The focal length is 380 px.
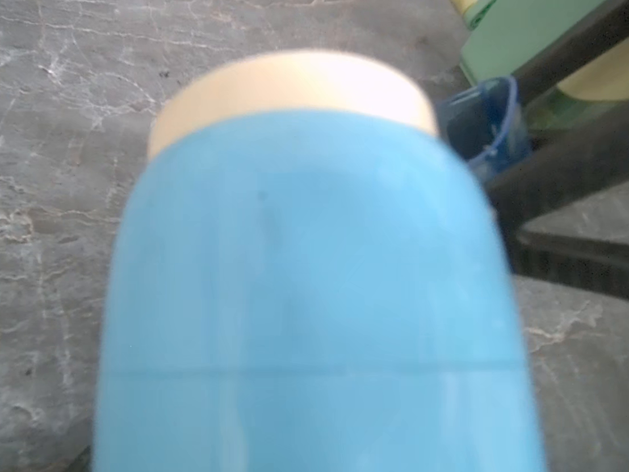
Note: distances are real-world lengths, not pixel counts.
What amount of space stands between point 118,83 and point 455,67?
0.184 m

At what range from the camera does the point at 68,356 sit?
0.320 feet

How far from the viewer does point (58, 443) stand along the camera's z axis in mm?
88

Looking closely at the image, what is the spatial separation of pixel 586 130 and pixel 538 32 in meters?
0.127

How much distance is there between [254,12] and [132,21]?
6.3cm

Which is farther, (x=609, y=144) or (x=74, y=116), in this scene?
(x=74, y=116)

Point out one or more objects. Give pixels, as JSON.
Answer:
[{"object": "sharpener", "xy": [313, 341]}]

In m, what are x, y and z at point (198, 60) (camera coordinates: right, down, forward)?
(-0.053, -0.074, 0.166)

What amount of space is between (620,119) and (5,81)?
0.181 metres

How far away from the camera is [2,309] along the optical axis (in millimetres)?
96

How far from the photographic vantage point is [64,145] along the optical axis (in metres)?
0.125

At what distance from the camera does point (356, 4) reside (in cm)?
23.1

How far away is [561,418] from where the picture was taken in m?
0.152

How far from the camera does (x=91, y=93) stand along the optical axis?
138 millimetres

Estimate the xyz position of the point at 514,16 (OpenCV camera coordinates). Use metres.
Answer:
(0.091, -0.096, 0.199)

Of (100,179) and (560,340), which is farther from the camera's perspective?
(560,340)

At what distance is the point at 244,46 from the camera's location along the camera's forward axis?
0.181m

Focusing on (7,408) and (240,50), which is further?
(240,50)
